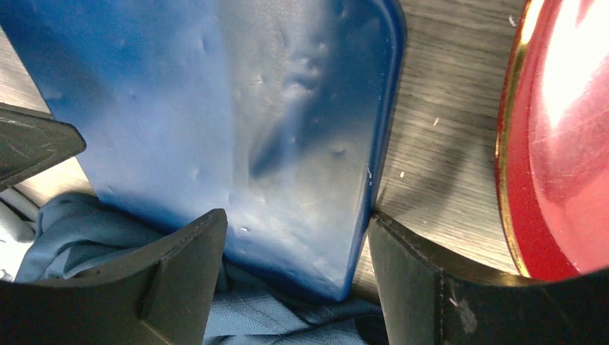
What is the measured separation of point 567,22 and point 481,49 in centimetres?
1.9

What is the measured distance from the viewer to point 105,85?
14.6 centimetres

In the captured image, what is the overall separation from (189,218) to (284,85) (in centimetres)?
11.4

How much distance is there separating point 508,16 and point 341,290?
15.1 centimetres

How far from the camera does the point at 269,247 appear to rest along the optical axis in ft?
0.587

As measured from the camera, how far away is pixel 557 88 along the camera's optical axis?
0.088m

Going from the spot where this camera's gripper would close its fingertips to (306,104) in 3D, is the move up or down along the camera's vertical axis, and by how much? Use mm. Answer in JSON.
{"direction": "up", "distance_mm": 45}

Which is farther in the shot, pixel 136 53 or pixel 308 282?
pixel 308 282

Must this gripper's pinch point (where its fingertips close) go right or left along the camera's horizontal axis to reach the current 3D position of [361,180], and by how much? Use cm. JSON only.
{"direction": "right", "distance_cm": 2.8}

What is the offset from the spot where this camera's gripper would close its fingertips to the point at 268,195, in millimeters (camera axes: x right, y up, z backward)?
(-13, 9, -5)

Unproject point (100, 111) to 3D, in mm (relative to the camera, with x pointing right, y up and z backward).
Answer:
(-103, 34, -158)

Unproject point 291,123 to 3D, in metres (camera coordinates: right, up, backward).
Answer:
(-0.003, 0.021, -0.124)

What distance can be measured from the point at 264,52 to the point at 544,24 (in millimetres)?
81

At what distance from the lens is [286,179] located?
14.3 centimetres

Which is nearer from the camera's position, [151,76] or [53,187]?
[151,76]

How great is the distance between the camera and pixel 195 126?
0.470ft

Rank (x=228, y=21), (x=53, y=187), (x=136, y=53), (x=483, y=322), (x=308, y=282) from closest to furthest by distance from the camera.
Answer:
(x=483, y=322) < (x=228, y=21) < (x=136, y=53) < (x=308, y=282) < (x=53, y=187)

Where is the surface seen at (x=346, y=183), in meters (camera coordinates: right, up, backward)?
(0.020, -0.003, -0.133)

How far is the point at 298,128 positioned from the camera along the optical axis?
124 mm

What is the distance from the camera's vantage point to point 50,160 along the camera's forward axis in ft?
0.435

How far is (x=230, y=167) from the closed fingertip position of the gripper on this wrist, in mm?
39

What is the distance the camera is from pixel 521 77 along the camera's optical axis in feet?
0.247

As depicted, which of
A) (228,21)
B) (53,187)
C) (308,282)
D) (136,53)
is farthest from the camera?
(53,187)

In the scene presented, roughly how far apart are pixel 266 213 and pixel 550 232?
0.400 feet

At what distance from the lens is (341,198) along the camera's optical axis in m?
0.139

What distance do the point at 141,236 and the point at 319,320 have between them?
129 millimetres
